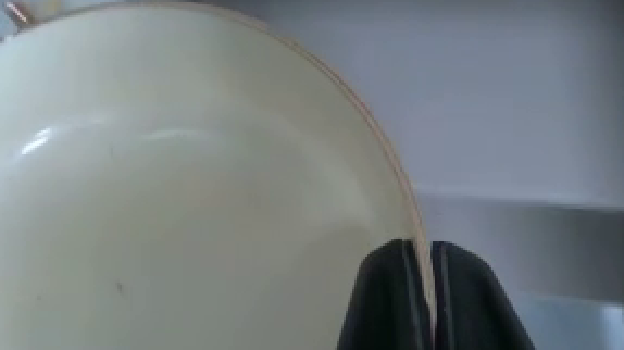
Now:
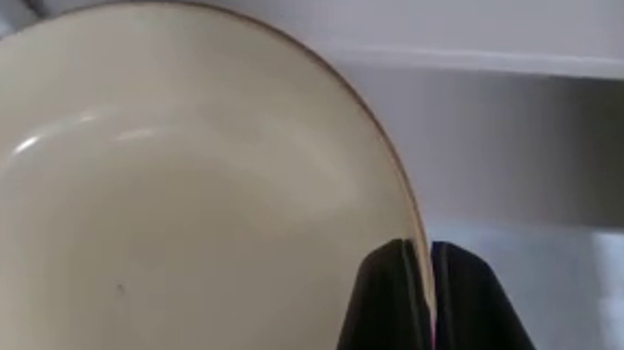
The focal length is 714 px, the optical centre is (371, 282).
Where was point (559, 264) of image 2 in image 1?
[568, 333]
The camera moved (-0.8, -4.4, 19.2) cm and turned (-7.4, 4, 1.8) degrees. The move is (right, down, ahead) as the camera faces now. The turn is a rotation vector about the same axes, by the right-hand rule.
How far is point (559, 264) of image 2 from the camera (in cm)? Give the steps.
In image 1: (568, 333)
Lens distortion: small
Corrected for the turn = (568, 333) rotated by (7.4, -4, -1.8) degrees = (515, 235)
Shift in x = 515 - 559 = -44 px
Pixels from centre = 515 - 371 = 144 px
Depth = (focal length × move right - pixels from centre × move ahead) / shift = (714 × (-0.8) - 144 × 19.2) / (-44) = (-571.2 - 2764.8) / (-44) = -3336 / (-44) = 75.8 cm
